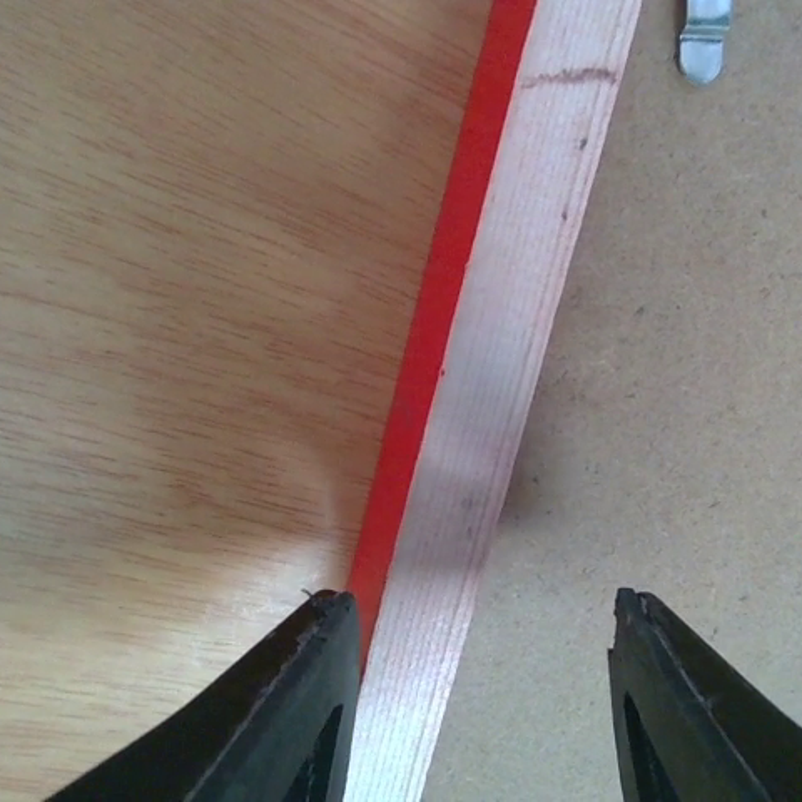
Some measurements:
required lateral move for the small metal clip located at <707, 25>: right
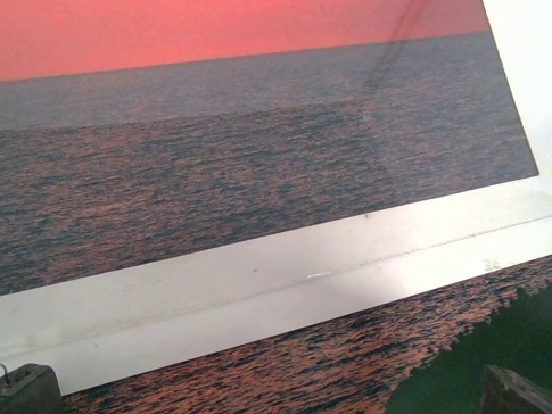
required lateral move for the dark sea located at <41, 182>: left
